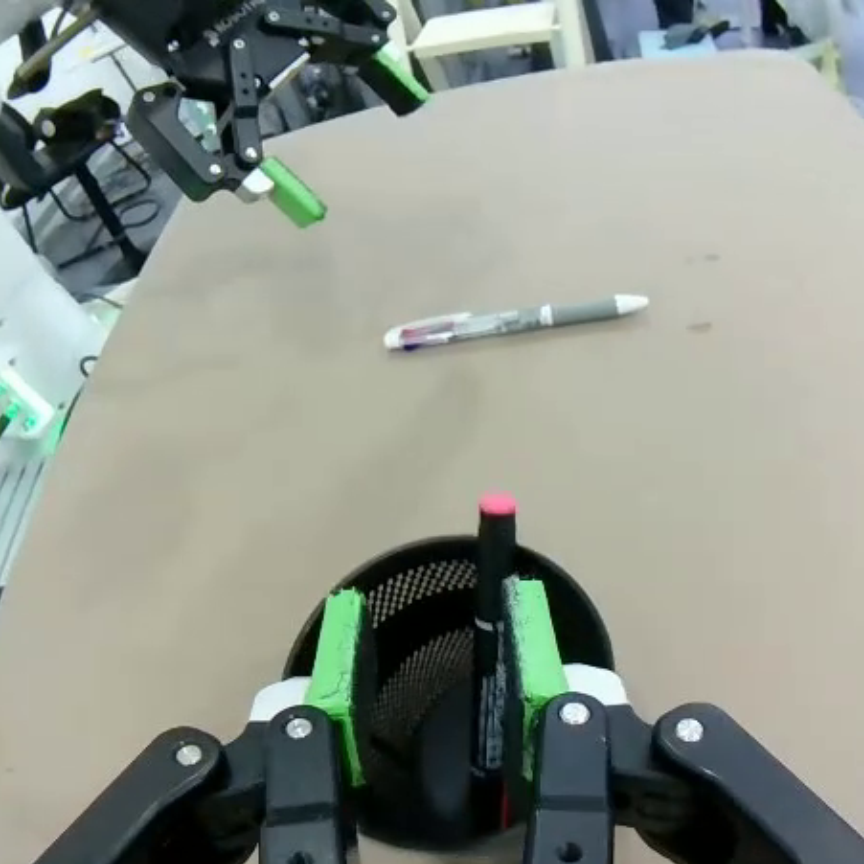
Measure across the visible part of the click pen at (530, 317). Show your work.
True span ~ 14.2 cm
Edges: (383, 340), (648, 299)
Span in pixels = sqrt((648 - 383)**2 + (340 - 299)**2) = 268 px
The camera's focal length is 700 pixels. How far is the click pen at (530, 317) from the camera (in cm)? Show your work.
Depth = focal length * true span / span in pixels = 700 * 14.2 / 268 = 37.1 cm
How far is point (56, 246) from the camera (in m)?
2.558
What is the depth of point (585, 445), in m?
0.303
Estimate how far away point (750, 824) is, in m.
0.077
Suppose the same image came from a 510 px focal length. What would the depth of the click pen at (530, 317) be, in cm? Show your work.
Depth = focal length * true span / span in pixels = 510 * 14.2 / 268 = 27.0 cm
